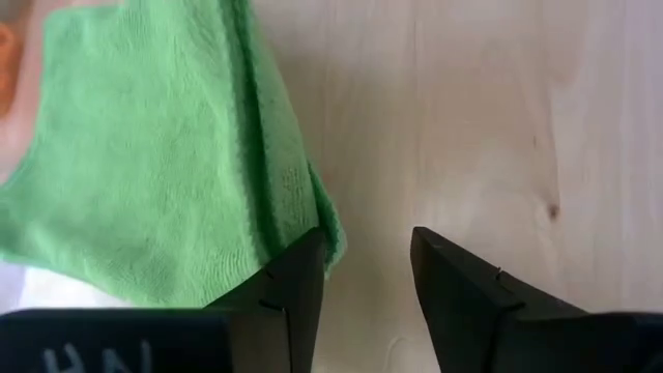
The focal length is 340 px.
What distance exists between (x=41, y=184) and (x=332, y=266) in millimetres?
220

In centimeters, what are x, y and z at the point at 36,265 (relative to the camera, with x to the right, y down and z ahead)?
(-18.5, 4.7, 20.6)

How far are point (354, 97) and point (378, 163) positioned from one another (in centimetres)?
3.3

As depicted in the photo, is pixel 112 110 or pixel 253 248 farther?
pixel 112 110

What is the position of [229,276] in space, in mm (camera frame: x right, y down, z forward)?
(-46, 38, 147)

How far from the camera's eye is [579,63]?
0.383ft

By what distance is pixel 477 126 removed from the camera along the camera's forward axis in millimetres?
128

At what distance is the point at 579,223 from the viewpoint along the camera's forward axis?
0.109 meters

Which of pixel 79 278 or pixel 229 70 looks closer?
pixel 229 70

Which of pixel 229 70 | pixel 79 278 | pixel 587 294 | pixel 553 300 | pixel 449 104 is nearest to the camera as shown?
pixel 553 300

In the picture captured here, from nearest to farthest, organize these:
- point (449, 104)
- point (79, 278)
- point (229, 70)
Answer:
point (449, 104), point (229, 70), point (79, 278)

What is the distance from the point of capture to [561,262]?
10.9 centimetres

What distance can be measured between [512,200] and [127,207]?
0.195 m

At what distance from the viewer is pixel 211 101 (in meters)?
0.169

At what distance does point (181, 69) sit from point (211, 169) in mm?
63

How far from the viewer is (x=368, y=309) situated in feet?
0.436

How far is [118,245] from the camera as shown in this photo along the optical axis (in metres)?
0.182

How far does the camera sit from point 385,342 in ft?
0.420

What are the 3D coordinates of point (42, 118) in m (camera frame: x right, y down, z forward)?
(-0.209, -0.051, 0.238)

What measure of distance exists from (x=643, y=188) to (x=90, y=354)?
0.465ft

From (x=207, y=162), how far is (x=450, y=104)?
11.7cm

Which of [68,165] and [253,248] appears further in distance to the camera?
[68,165]

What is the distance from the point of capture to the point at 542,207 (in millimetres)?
114
